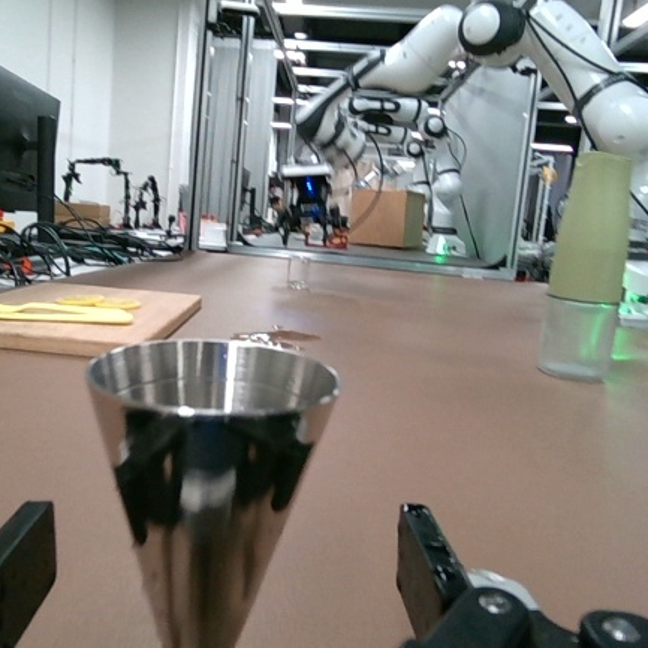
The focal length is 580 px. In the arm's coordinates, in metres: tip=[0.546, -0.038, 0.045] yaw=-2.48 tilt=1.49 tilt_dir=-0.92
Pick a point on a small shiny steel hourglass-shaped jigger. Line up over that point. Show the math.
Small shiny steel hourglass-shaped jigger: pixel (210, 490)
Going straight down, the gripper lands: below the image
Offset right in the image ≈ -0.003 m
Offset up in the image ≈ -0.037 m (measured in the arm's xy plane; from this camera angle, the point appears above the landing spot)
Image right, in the arm's axes = (cos(yaw), sin(yaw)) = (cos(-2.48), sin(-2.48)) = (-0.789, -0.614)
Image up, in the arm's axes = (-sin(yaw), cos(yaw)) = (0.614, -0.789)
Move = offset right * image right + offset up * image up = -0.003 * (-0.789, -0.614) + (-0.037) * (0.614, -0.789) = (-0.020, 0.031) m
Goal = tip + move = (0.546, -0.038) + (-0.020, 0.031) = (0.526, -0.007) m
Distance to move = sqrt((-0.020)^2 + 0.031^2) = 0.037 m
Lined up before the move (within 0.02 m)? 0.037 >= 0.02, so no
